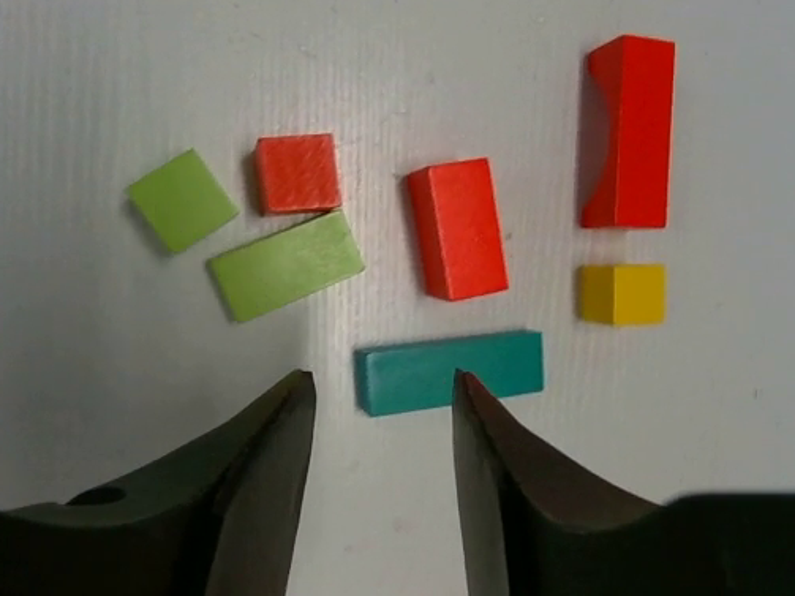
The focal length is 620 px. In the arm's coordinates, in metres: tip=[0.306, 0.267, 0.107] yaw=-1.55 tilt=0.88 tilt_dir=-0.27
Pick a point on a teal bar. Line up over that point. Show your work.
Teal bar: at (399, 378)
Going straight down, the gripper lands at: (313, 346)
Error right in the image ~ 0.031 m
Error up in the image ~ -0.013 m
Image right, in the arm's axes = (cos(yaw), sin(yaw)) = (cos(-1.55), sin(-1.55)) = (0.021, -1.000)
Image up, in the arm's axes = (-sin(yaw), cos(yaw)) = (1.000, 0.021)
Move = error right * image right + error up * image up = 0.031 * (0.021, -1.000) + (-0.013) * (1.000, 0.021) = (-0.012, -0.031) m
Target = tip + move = (0.306, 0.267) + (-0.012, -0.031) = (0.294, 0.236) m
Distance to move = sqrt((-0.012)**2 + (-0.031)**2) = 0.033 m
Lined up before moving (within 0.02 m)? 0.033 >= 0.02, so no
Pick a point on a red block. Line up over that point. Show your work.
Red block: at (451, 193)
Going straight down, the gripper lands at: (313, 346)
Error right in the image ~ 0.045 m
Error up in the image ~ 0.056 m
Image right, in the arm's axes = (cos(yaw), sin(yaw)) = (cos(-1.55), sin(-1.55)) = (0.021, -1.000)
Image up, in the arm's axes = (-sin(yaw), cos(yaw)) = (1.000, 0.021)
Move = error right * image right + error up * image up = 0.045 * (0.021, -1.000) + 0.056 * (1.000, 0.021) = (0.057, -0.044) m
Target = tip + move = (0.306, 0.267) + (0.057, -0.044) = (0.363, 0.223) m
Distance to move = sqrt(0.057**2 + (-0.044)**2) = 0.072 m
Lined up before moving (within 0.02 m)? 0.072 >= 0.02, so no
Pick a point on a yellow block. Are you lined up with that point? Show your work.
Yellow block: at (623, 296)
Going straight down, the gripper lands at: (313, 346)
Error right in the image ~ 0.121 m
Error up in the image ~ 0.019 m
Image right, in the arm's axes = (cos(yaw), sin(yaw)) = (cos(-1.55), sin(-1.55)) = (0.021, -1.000)
Image up, in the arm's axes = (-sin(yaw), cos(yaw)) = (1.000, 0.021)
Move = error right * image right + error up * image up = 0.121 * (0.021, -1.000) + 0.019 * (1.000, 0.021) = (0.022, -0.121) m
Target = tip + move = (0.306, 0.267) + (0.022, -0.121) = (0.328, 0.146) m
Distance to move = sqrt(0.022**2 + (-0.121)**2) = 0.123 m
Lined up (within 0.02 m)? 0.123 >= 0.02, so no
